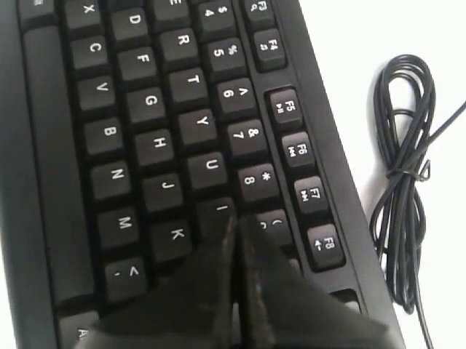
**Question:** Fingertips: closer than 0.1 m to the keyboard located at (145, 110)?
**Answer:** yes

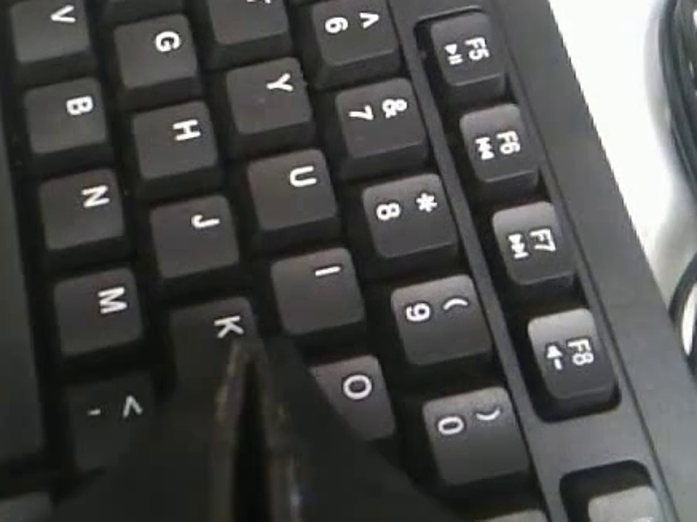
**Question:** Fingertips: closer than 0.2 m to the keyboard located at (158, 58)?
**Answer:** yes

